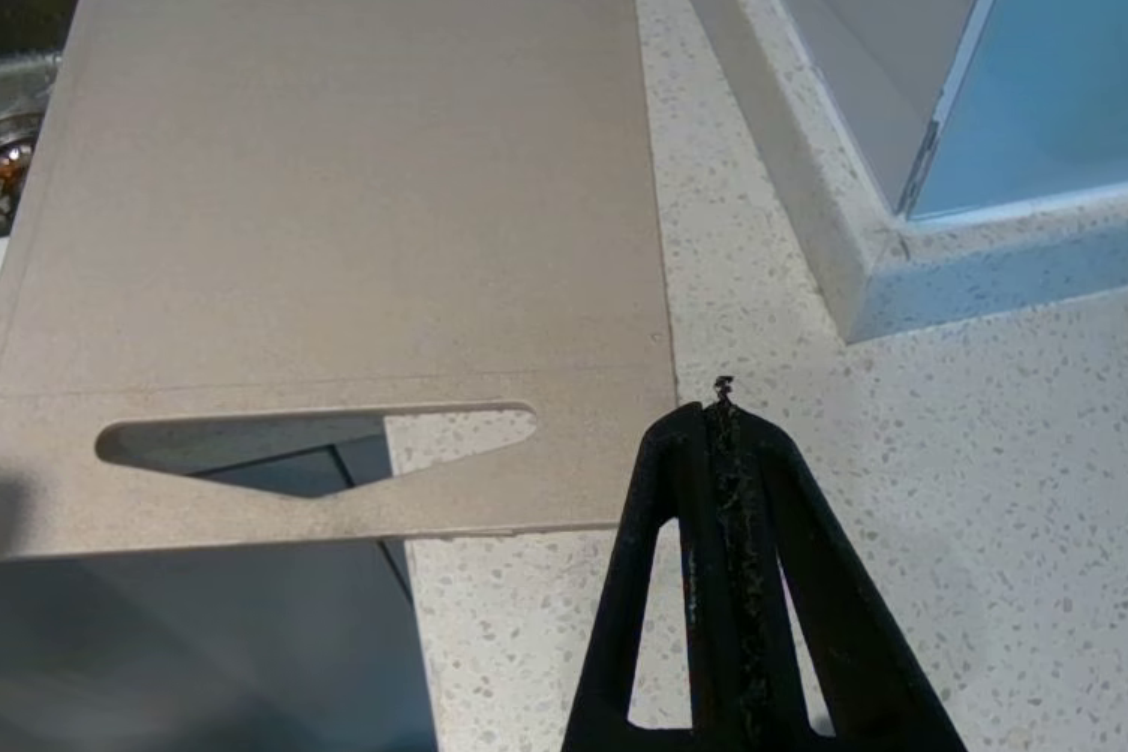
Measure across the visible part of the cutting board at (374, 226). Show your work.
Real span ≈ 25.5 cm
Edges: (9, 246), (656, 212)
Span in pixels = √((656 - 9)² + (246 - 212)²) = 648 px
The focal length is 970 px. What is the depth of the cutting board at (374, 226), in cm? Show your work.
Depth = focal length × real span / span in pixels = 970 × 25.5 / 648 = 38.2 cm
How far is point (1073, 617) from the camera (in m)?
0.315
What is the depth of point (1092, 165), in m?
0.329
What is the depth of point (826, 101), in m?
0.353
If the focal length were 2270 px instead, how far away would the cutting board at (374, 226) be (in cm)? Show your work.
Depth = focal length × real span / span in pixels = 2270 × 25.5 / 648 = 89.3 cm
